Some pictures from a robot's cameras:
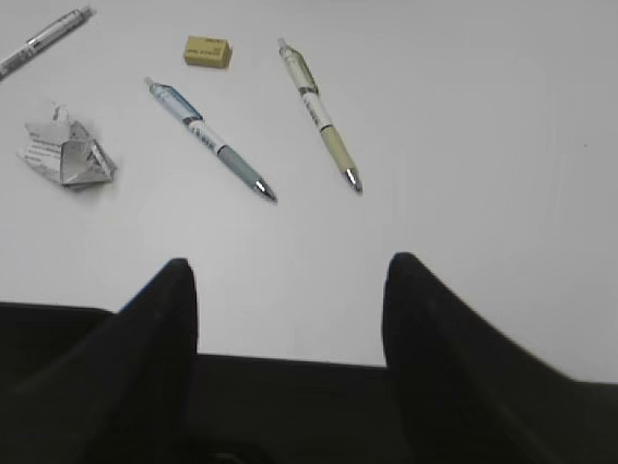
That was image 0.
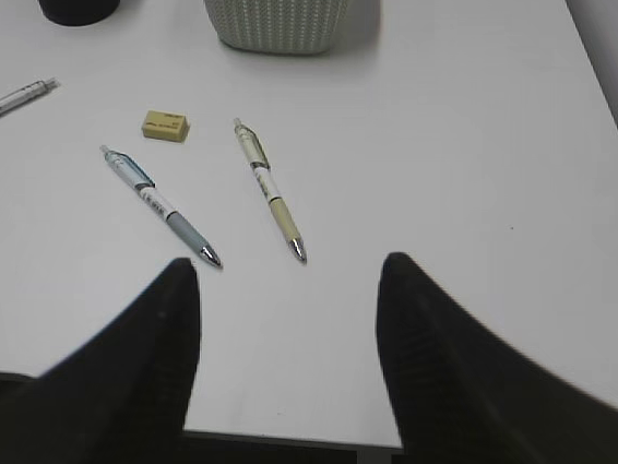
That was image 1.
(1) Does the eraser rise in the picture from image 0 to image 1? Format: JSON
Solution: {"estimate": "no"}
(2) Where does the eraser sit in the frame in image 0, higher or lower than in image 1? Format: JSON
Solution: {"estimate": "higher"}
